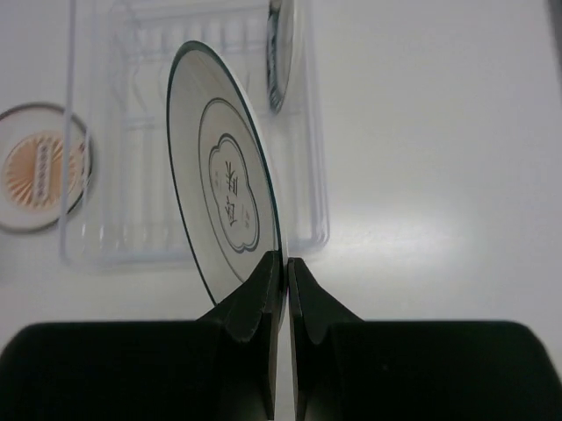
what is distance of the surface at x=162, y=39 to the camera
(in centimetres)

Close to 54.5 cm.

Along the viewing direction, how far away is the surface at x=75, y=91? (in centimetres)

I'd say 54.2 cm.

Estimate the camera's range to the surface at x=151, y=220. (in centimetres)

49.9 cm, roughly.

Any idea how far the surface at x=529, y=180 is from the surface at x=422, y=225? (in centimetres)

Approximately 16.0 cm.

